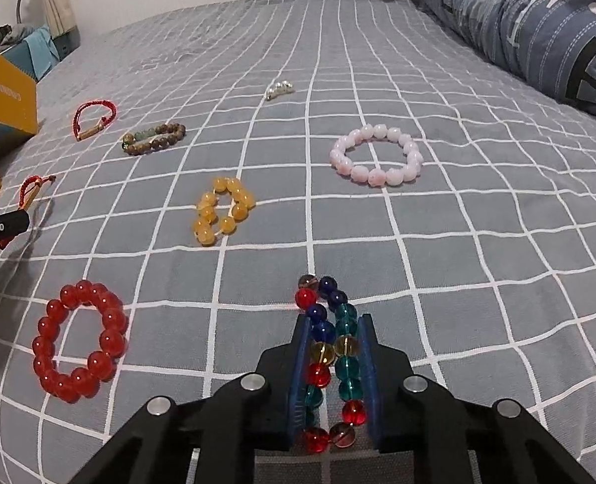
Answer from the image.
**Question:** How long would a straight line from the folded blue quilt at pixel [543, 25] to the spot at pixel [552, 44] be? No need to be exact. Tell me briefly.
**Answer:** Around 4 centimetres, point to point.

**Question:** Which is closest to the camera between the spot at pixel [145, 390] and the folded blue quilt at pixel [543, 25]? Answer in a sentence.
**Answer:** The spot at pixel [145, 390] is closest.

**Question:** Let me know the depth of the spot at pixel [552, 44]. No need to be exact. Answer in a sentence.
**Answer:** The camera is 28 centimetres from the spot at pixel [552, 44].

**Question:** The spot at pixel [346, 151] is less than 50 centimetres from camera, true?
**Answer:** Yes

**Question:** How far from the camera would you say the spot at pixel [460, 129] is? No need to be exact. Tell me briefly.
**Answer:** Somewhere near 24 centimetres.

**Question:** How far does the camera sit from the spot at pixel [292, 235]? No need to be exact. Answer in a sentence.
**Answer:** It's about 17 centimetres away.

**Question:** Which of the spot at pixel [137, 339] or the spot at pixel [267, 365] is the shorter distance from the camera? Answer in a sentence.
**Answer:** The spot at pixel [267, 365] is nearer.

